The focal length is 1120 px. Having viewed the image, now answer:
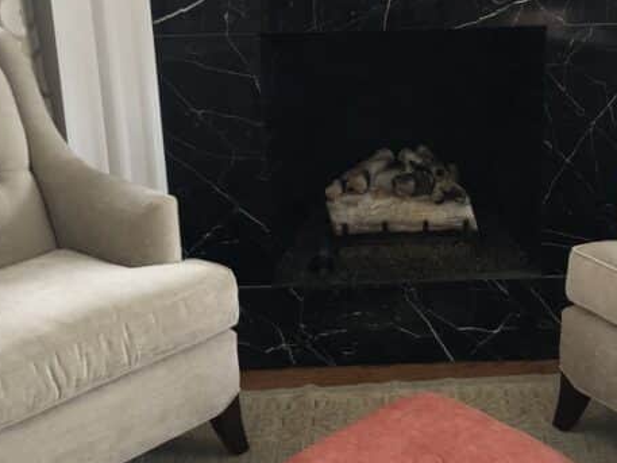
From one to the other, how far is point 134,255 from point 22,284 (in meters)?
0.25

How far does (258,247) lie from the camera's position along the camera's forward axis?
3.27m

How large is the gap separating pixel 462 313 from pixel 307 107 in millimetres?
827

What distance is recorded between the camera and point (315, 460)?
2127 millimetres

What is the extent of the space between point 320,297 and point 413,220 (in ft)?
1.42

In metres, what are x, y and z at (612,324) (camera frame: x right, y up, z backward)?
(0.66, -0.20, -2.43)

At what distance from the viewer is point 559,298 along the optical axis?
3.09 m

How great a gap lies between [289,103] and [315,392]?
36.1 inches

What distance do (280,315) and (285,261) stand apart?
0.86 ft

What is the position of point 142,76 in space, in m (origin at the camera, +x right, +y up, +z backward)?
(-0.46, 0.43, -3.13)

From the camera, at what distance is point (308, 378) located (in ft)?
9.92

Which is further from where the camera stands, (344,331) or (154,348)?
(344,331)

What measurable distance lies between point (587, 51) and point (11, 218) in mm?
1577

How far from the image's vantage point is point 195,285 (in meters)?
2.40

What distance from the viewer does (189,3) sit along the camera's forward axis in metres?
3.06

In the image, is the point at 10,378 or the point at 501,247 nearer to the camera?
the point at 10,378

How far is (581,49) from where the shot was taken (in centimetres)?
305

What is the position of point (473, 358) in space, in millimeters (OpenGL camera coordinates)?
(447, -343, -3065)

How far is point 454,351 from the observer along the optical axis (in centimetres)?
307

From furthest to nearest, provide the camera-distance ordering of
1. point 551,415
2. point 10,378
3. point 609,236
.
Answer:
point 609,236, point 551,415, point 10,378

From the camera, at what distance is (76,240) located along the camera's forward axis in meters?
2.70

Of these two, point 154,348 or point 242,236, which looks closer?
point 154,348

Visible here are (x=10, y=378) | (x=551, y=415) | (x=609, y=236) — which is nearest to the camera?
(x=10, y=378)
